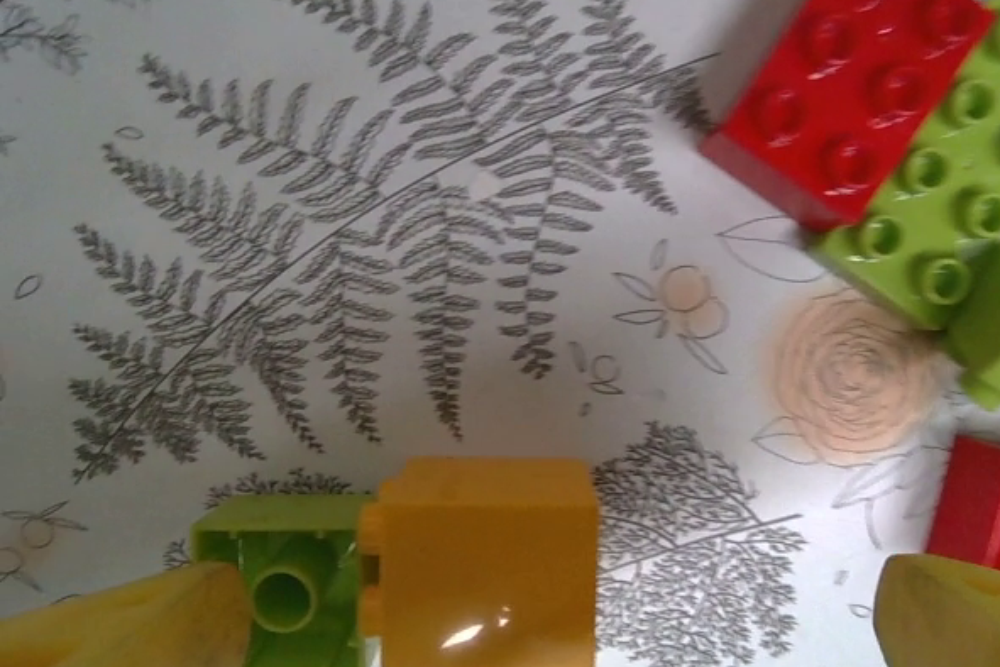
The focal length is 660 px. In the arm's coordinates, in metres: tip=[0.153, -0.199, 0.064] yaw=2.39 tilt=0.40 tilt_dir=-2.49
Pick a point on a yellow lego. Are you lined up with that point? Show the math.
Yellow lego: pixel (484, 564)
Spot straight below the gripper: (550, 542)
Error right in the picture ≈ -0.011 m
Error up in the picture ≈ -0.003 m
Picture right, in the arm's axes = (cos(yaw), sin(yaw)) = (cos(2.39), sin(2.39)) = (-0.731, 0.683)
Picture up, in the arm's axes = (-sin(yaw), cos(yaw)) = (-0.683, -0.731)
Move = error right * picture right + error up * picture up = -0.011 * (-0.731, 0.683) + (-0.003) * (-0.683, -0.731) = (0.010, -0.005) m
Goal = tip + move = (0.153, -0.199) + (0.010, -0.005) = (0.163, -0.204) m
Distance to move = sqrt(0.010^2 + (-0.005)^2) = 0.011 m
Lined up (within 0.02 m)? 0.011 < 0.02, so yes
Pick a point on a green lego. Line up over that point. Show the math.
Green lego: pixel (286, 586)
Spot straight below the gripper: (550, 542)
Error right in the picture ≈ -0.051 m
Error up in the picture ≈ -0.014 m
Picture right, in the arm's axes = (cos(yaw), sin(yaw)) = (cos(2.39), sin(2.39)) = (-0.731, 0.683)
Picture up, in the arm's axes = (-sin(yaw), cos(yaw)) = (-0.683, -0.731)
Move = error right * picture right + error up * picture up = -0.051 * (-0.731, 0.683) + (-0.014) * (-0.683, -0.731) = (0.047, -0.025) m
Goal = tip + move = (0.153, -0.199) + (0.047, -0.025) = (0.200, -0.224) m
Distance to move = sqrt(0.047^2 + (-0.025)^2) = 0.053 m
Already lined up (within 0.02 m)? 0.053 >= 0.02, so no
